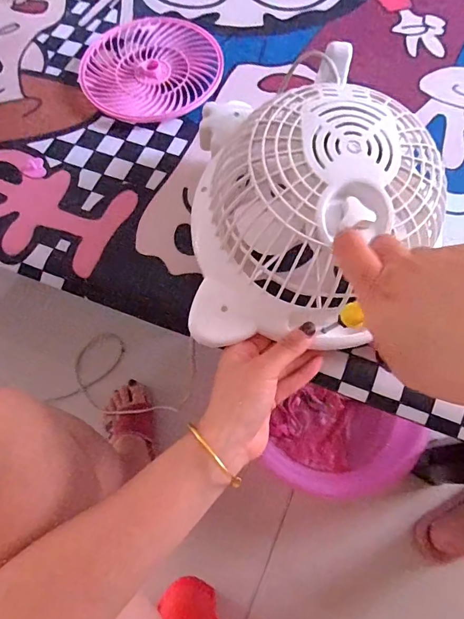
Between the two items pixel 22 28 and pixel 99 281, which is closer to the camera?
pixel 99 281

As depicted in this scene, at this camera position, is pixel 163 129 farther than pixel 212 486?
Yes

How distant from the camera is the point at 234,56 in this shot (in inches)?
21.88

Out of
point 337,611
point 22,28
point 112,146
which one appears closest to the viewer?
point 112,146

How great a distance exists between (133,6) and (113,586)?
2.360ft

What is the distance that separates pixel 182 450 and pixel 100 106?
1.448ft

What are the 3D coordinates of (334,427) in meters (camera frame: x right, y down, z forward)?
(0.192, 0.223, 0.773)

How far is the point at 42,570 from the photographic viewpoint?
11.32 inches

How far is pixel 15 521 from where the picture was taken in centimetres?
31.3

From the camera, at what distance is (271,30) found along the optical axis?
0.576 metres

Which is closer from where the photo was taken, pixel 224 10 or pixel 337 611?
pixel 224 10

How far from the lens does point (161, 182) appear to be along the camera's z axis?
0.484 m

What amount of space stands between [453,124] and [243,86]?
265 millimetres

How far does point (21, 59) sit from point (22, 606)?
63.5 centimetres

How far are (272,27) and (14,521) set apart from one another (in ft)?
2.155

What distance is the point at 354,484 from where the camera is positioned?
74.1cm

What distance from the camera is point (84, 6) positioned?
609mm

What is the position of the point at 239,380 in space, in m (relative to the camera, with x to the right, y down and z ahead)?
(0.006, 0.057, 0.330)

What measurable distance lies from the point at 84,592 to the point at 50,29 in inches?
27.27

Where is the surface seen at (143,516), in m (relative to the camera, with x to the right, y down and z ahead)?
(-0.065, 0.151, 0.301)

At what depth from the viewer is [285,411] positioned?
2.567ft

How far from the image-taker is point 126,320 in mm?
873

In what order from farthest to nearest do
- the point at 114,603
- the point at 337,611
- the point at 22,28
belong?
the point at 337,611
the point at 22,28
the point at 114,603
